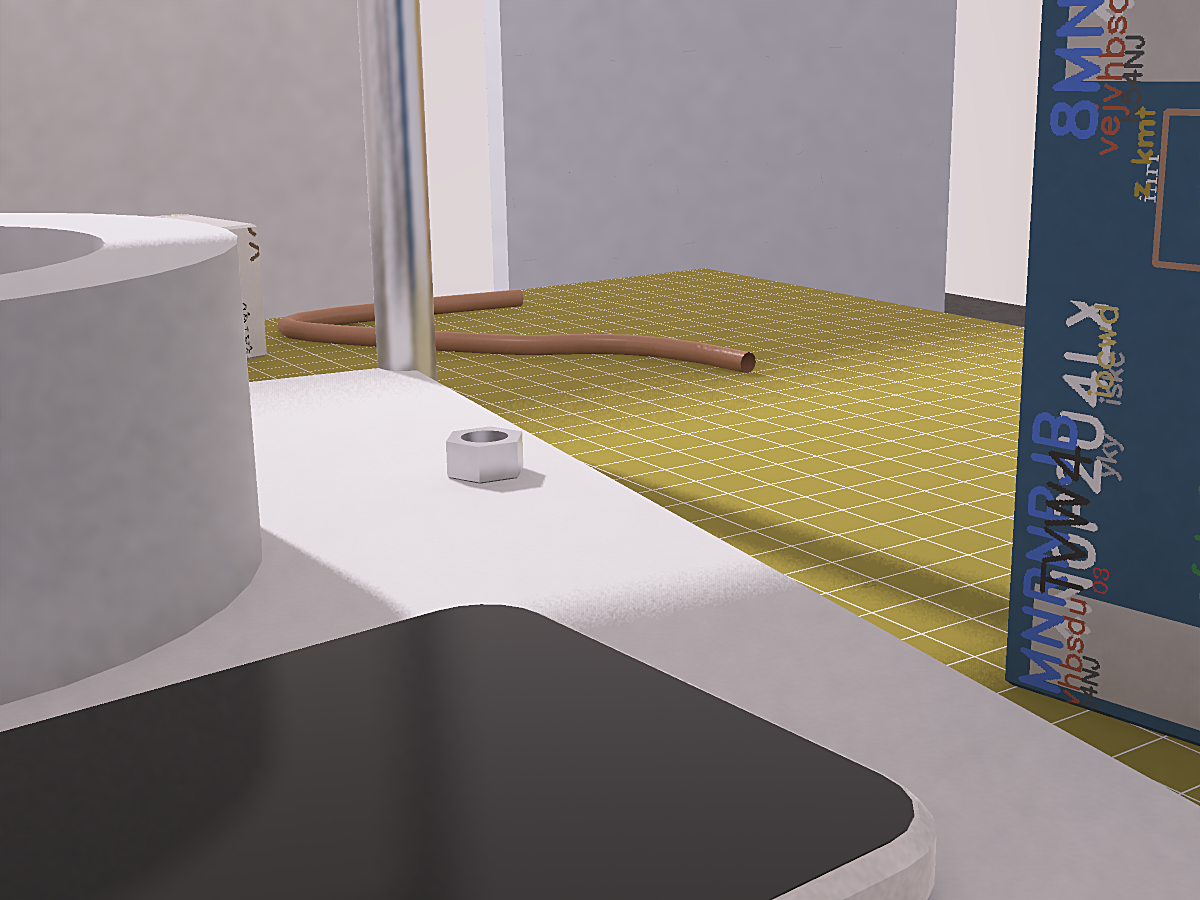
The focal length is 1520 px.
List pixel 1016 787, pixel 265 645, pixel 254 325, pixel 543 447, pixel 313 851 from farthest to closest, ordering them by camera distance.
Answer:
1. pixel 254 325
2. pixel 543 447
3. pixel 265 645
4. pixel 1016 787
5. pixel 313 851

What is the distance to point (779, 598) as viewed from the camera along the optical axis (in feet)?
0.69

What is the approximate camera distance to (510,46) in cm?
142.1

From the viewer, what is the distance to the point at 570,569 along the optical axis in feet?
0.74

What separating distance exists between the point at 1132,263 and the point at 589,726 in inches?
3.63

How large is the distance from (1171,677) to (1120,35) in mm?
81

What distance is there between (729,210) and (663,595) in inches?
55.84

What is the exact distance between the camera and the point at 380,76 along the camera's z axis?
0.35 m

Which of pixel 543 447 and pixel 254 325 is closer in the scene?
pixel 543 447

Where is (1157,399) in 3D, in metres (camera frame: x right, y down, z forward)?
(0.070, -0.006, 0.191)

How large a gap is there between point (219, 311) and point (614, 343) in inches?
9.64

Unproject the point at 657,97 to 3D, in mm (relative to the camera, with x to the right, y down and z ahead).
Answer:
(57, -352, 1522)

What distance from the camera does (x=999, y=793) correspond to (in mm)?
156

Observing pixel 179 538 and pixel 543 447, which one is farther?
pixel 543 447

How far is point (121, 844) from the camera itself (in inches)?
5.24

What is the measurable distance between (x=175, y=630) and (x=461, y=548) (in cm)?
4.9

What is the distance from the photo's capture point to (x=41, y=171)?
0.73 metres

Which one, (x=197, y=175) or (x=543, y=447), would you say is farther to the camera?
(x=197, y=175)

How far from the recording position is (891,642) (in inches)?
7.70

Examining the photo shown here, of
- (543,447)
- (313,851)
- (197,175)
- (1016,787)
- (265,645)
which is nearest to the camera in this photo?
(313,851)

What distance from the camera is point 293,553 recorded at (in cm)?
23.4

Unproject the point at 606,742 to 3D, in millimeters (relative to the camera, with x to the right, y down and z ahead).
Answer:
(1, 29, 151)

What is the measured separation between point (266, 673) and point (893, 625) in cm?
10.9
